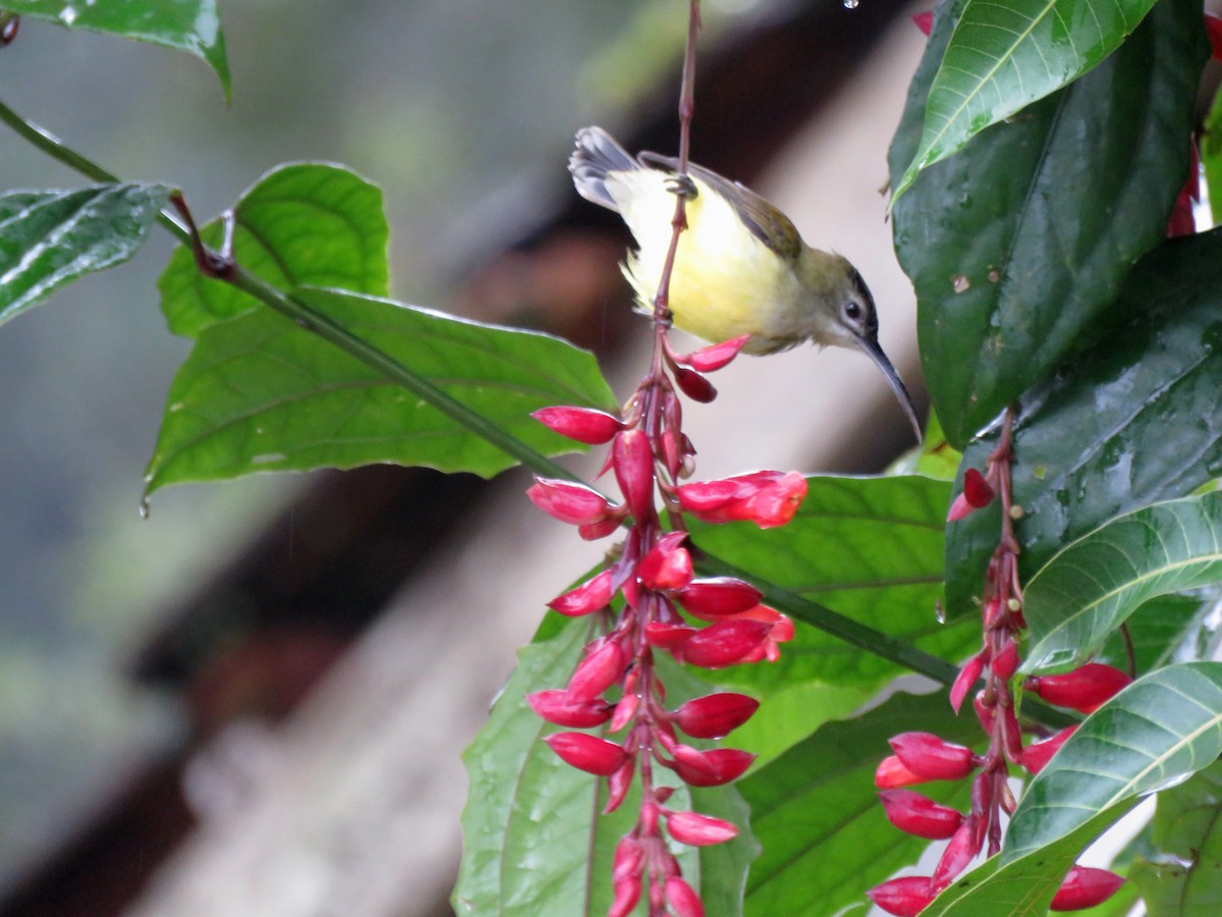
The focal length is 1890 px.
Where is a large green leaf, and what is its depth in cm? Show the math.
Pixel: (350, 399)
Edge pixels: (167, 408), (600, 378)
Apparent size = sqrt((600 - 167)^2 + (408 - 378)^2) = 434 px
Real size: about 7.2 cm
Distance from the camera = focal length * real size / apparent size = 1890 * 7.2 / 434 = 31.4 cm
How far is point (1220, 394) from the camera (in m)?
0.271
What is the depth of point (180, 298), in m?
0.340
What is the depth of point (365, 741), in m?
0.404
